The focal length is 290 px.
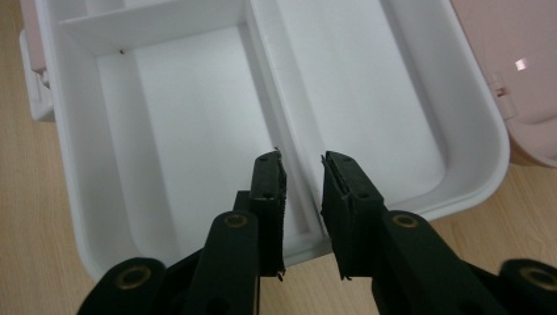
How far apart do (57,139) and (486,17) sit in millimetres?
312

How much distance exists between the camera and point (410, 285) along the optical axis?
54 mm

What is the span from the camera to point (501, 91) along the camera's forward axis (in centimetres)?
15.2

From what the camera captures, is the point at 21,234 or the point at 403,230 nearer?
the point at 403,230

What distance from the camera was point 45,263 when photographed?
0.209 metres

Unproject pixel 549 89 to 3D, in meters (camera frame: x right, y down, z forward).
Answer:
(0.151, -0.037, 0.158)

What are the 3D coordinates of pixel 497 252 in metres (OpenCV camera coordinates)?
(0.176, 0.077, 0.228)

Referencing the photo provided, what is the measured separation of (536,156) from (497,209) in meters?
0.129

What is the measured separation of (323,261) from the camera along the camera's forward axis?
0.720 ft

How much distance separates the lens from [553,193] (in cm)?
23.9

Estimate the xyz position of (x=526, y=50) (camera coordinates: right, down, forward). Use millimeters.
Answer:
(143, -62, 164)

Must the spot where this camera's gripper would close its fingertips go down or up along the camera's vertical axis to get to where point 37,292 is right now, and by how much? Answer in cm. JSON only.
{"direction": "down", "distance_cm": 9.1}

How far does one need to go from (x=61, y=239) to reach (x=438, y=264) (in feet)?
0.832

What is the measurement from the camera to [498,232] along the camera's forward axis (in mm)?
231

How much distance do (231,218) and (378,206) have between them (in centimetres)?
3.7

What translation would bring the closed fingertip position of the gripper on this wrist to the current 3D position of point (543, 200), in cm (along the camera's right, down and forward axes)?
(21.3, 3.0, 12.5)

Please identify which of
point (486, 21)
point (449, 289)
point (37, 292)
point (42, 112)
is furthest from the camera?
point (37, 292)

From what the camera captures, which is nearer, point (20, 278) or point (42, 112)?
point (42, 112)

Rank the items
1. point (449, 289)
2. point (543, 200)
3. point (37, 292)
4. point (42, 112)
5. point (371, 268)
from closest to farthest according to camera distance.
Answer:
point (449, 289) → point (371, 268) → point (42, 112) → point (37, 292) → point (543, 200)

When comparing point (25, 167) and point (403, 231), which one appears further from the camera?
point (25, 167)

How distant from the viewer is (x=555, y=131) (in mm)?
141

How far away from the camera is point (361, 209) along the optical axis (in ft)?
0.234

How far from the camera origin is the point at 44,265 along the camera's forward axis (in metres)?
0.209

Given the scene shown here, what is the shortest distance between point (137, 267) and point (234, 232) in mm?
21

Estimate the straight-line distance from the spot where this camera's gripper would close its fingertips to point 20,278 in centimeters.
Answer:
23.3

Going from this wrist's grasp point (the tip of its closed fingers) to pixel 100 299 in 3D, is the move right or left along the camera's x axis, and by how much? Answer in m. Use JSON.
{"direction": "left", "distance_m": 0.040}

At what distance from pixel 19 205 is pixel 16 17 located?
0.160m
